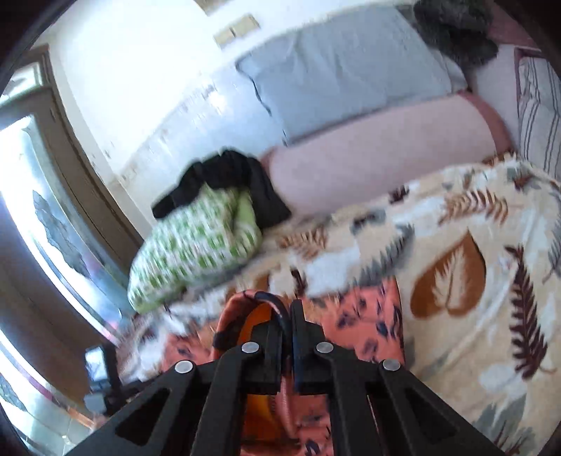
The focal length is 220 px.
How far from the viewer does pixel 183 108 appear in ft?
2.213

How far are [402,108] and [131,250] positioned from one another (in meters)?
1.359

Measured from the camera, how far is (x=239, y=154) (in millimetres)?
560

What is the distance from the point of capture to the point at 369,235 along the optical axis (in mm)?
400

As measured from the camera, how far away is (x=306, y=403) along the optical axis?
204 mm

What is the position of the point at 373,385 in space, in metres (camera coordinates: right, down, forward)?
(0.030, 0.047, 0.058)

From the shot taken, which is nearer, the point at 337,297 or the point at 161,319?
the point at 337,297

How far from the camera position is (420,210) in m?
0.370

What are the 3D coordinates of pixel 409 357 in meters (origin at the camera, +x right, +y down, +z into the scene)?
(0.151, 0.134, 0.204)

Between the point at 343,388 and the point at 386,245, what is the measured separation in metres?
0.339

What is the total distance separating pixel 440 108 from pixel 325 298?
0.555 m

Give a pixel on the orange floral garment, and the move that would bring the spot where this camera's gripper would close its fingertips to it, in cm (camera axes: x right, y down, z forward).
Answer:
(365, 316), offset (10.5, 5.4, 13.1)

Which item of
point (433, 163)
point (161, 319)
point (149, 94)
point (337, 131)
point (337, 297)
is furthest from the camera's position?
point (149, 94)

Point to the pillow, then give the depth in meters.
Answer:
(196,246), 0.493 meters

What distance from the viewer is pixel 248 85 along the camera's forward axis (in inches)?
23.43

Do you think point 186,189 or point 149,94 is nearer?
point 186,189

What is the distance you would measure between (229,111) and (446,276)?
819 millimetres

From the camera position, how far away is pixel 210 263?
0.500 metres

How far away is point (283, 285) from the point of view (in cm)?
41.2
